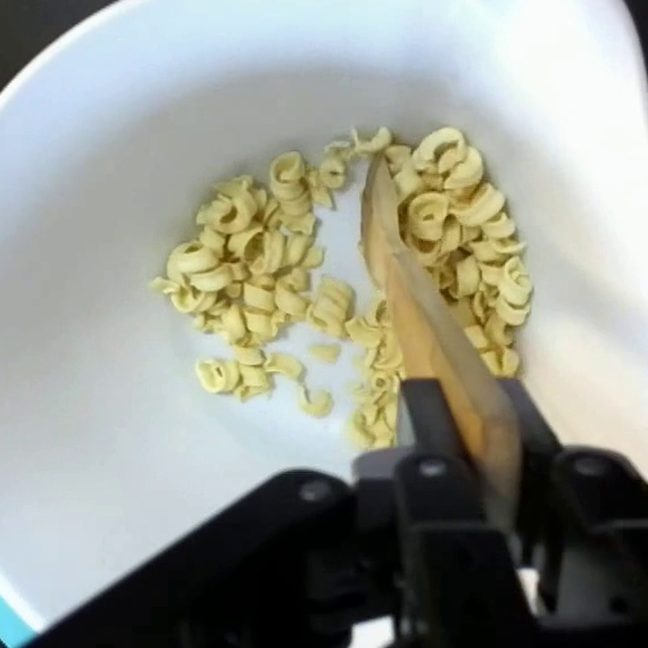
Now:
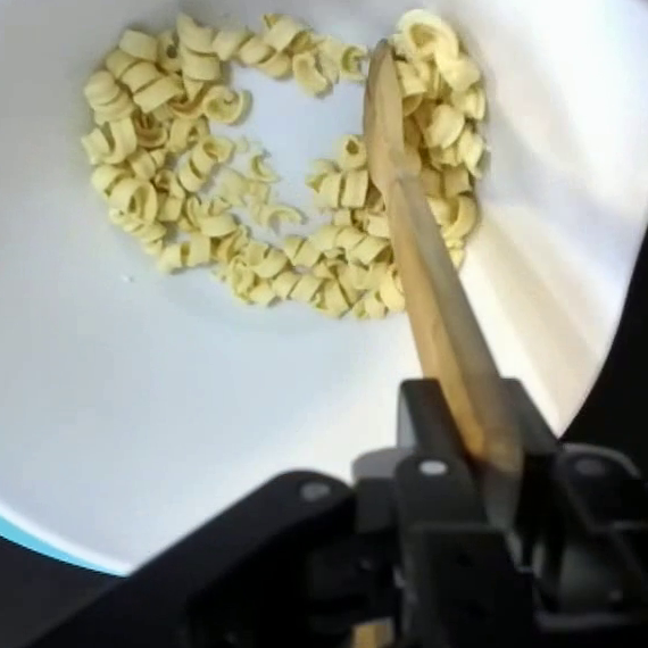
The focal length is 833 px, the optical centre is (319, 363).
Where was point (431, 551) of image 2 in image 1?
on the gripper
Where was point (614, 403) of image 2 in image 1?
out of view
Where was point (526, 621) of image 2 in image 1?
on the gripper
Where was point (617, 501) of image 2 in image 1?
on the gripper
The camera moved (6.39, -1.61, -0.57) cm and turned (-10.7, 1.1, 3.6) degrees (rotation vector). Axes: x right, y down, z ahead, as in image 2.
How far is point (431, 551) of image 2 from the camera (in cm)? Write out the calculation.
In image 1: it moves with the camera, so can't triangulate
Estimated depth ≈ 10.0 cm
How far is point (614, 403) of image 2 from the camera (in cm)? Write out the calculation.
In image 1: out of view, so can't triangulate
Estimated depth ≈ 47.1 cm
